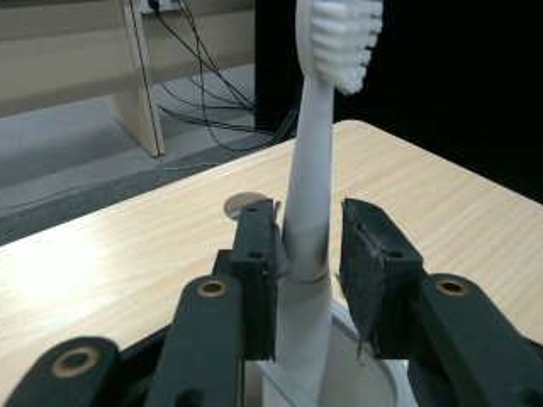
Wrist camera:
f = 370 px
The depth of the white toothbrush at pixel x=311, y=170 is 0.080 m.
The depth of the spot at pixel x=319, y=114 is 0.071 m.
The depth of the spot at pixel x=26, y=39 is 1.077 m.
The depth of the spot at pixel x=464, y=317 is 0.062 m.
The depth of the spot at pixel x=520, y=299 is 0.289 m.
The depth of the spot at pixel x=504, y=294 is 0.292 m.
